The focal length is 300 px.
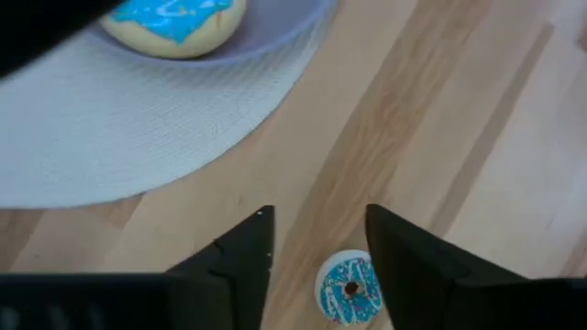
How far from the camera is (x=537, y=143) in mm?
222

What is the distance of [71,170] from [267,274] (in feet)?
0.494

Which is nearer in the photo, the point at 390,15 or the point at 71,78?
the point at 71,78

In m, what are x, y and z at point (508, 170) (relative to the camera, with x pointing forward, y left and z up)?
(0.220, -0.159, -0.001)

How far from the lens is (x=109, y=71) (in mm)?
172

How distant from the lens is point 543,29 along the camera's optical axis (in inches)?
8.49

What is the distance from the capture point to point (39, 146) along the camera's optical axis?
6.68 inches

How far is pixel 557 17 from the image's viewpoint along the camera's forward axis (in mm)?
217

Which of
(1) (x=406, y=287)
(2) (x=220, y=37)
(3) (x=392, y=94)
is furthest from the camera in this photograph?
(3) (x=392, y=94)

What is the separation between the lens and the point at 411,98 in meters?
0.204

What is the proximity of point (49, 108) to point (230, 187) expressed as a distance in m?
0.113

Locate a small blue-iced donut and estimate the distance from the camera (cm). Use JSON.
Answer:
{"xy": [349, 289], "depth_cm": 18.9}

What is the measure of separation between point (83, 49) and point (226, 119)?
0.290ft

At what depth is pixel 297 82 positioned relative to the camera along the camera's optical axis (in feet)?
0.630

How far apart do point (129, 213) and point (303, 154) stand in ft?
0.376

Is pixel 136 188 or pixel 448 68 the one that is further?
pixel 448 68

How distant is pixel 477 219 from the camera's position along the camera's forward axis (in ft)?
0.720

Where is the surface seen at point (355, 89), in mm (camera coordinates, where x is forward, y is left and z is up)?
(198, -40, 53)
